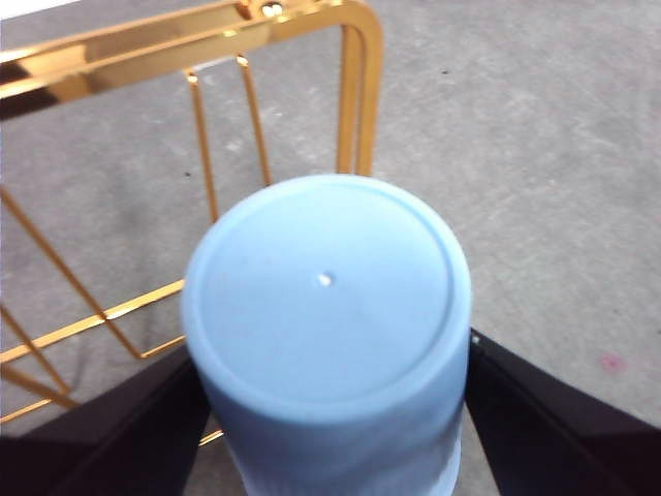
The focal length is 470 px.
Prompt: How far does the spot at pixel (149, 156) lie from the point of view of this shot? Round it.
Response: 33cm.

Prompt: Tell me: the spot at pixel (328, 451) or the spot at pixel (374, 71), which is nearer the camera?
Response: The spot at pixel (328, 451).

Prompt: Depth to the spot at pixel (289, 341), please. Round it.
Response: 8cm.

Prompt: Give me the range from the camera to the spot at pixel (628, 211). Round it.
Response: 31cm.

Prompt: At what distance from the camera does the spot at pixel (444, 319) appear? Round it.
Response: 9cm.

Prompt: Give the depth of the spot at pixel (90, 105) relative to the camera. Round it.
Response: 37cm.

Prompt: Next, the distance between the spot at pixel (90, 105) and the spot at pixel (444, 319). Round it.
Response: 37cm.

